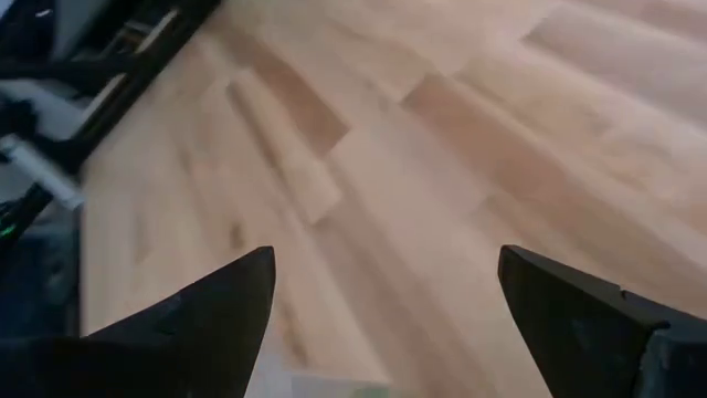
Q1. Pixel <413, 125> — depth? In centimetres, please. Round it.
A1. The depth is 29 centimetres.

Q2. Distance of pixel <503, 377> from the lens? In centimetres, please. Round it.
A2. Depth: 19 centimetres.

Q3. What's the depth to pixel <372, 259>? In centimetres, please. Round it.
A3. The depth is 26 centimetres.

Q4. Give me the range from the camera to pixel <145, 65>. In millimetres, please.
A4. It's 618 millimetres away.

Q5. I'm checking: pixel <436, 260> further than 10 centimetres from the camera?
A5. yes

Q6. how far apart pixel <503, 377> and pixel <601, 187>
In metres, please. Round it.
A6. Around 0.12 metres.

